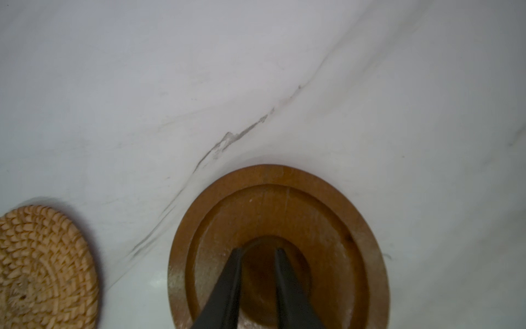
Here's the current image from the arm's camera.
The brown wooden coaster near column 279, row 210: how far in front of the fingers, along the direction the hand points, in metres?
0.012 m
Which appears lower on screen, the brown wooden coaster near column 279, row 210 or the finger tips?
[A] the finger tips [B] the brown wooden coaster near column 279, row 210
[A]
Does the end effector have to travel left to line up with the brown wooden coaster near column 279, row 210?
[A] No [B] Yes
[A]
